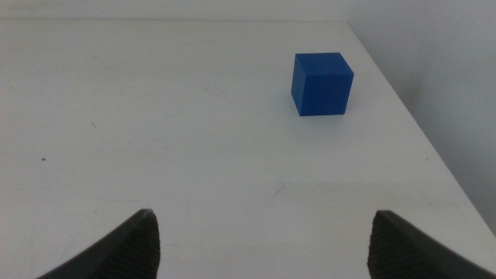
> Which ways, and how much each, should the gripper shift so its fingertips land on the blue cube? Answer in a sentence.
The three-part move needed to put the fingertips on the blue cube is 6.9 cm to the right, 0.4 cm up and 25.6 cm forward.
